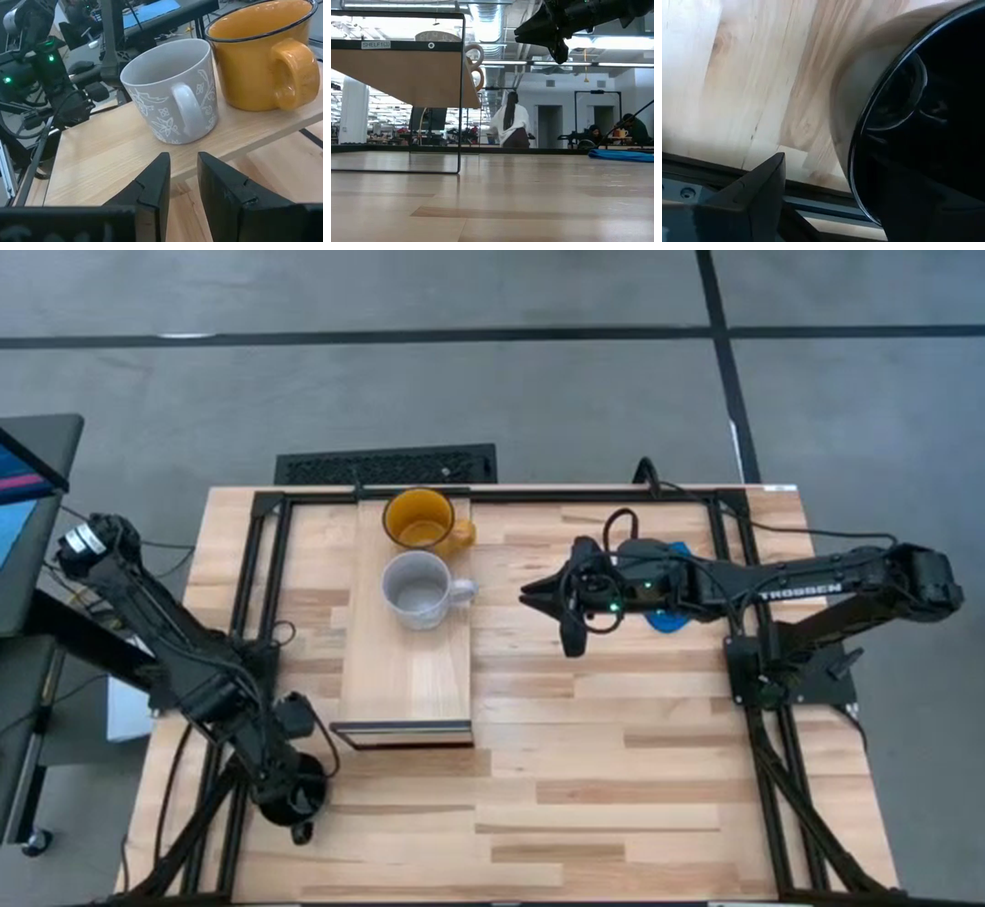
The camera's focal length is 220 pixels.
Can you see whether point (807, 37) or the black mug located at (937, 121) is farther from the camera? Return JSON.
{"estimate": "black mug located at (937, 121)"}
Who's farther from the camera here, point (680, 156) or point (770, 196)? Return JSON.
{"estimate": "point (680, 156)"}
What is the distance between the camera and point (669, 179)? Answer in centimetres. Return JSON.
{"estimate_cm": 13.4}
I'd like to know which is nearer the camera: point (909, 125) or point (763, 211). Return JSON.
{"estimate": "point (763, 211)"}
What distance separates point (762, 141) from the camera? Answer in centimetres. Return JSON.
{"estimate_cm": 16.9}
